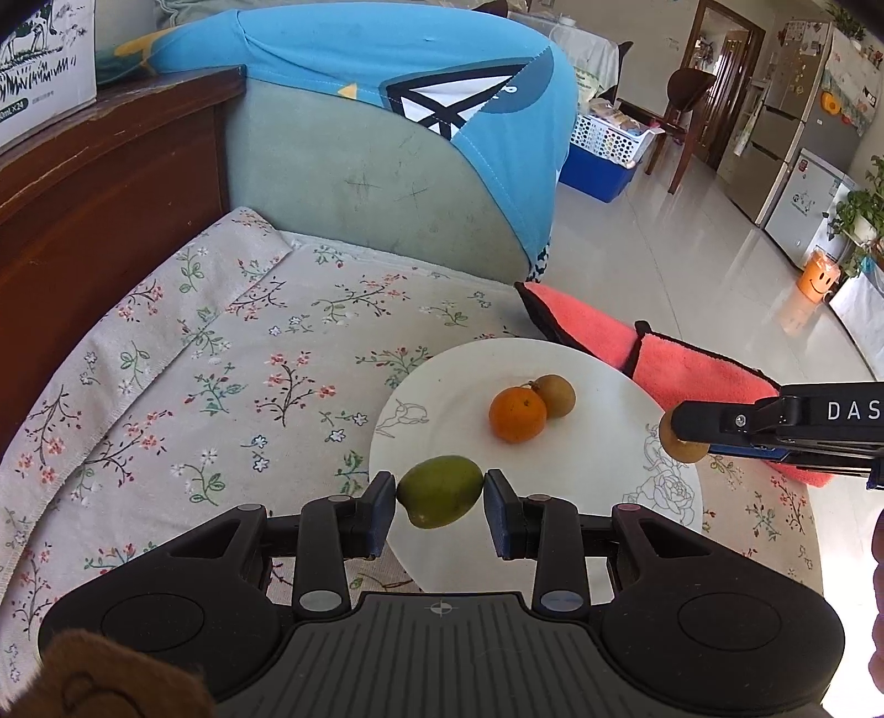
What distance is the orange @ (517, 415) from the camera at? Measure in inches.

approx. 9.1 in

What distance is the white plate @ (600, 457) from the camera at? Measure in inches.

approx. 9.7 in

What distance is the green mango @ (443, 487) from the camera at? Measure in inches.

approx. 5.6 in

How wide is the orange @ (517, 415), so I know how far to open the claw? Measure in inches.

approx. 1.3 in

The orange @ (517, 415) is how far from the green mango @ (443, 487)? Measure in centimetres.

approx. 9.9 cm

